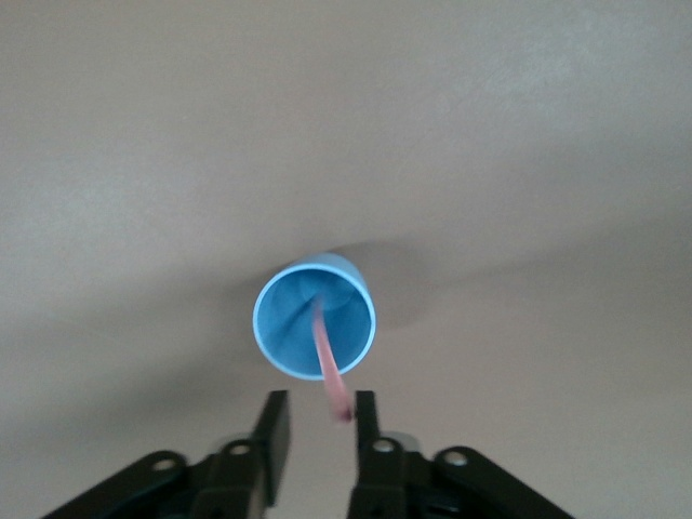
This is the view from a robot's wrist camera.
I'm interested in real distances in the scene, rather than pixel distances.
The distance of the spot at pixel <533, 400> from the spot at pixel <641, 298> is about 0.131 m.
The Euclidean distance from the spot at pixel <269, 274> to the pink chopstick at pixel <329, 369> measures 0.170 m.
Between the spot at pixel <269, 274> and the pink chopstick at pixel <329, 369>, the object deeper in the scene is the spot at pixel <269, 274>.
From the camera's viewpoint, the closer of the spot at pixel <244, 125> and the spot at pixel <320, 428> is the spot at pixel <244, 125>.
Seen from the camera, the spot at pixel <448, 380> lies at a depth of 0.389 m.
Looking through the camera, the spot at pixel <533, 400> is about 0.389 m away.
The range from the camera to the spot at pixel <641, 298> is 0.365 m.
